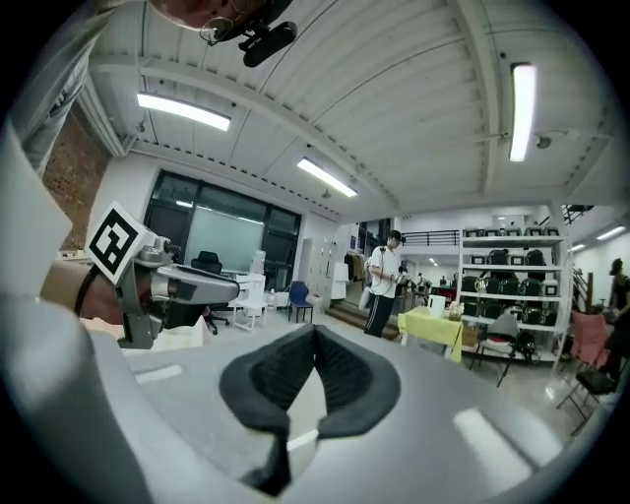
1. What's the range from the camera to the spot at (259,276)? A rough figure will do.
2.9m
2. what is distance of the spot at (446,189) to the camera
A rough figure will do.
2.3m
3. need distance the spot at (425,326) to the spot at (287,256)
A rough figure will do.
3.6m
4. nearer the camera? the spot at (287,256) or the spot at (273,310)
the spot at (273,310)
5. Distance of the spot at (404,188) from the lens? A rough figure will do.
2.7m
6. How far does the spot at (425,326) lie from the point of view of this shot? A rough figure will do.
1.3m
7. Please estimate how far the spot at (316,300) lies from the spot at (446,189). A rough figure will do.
3.8m
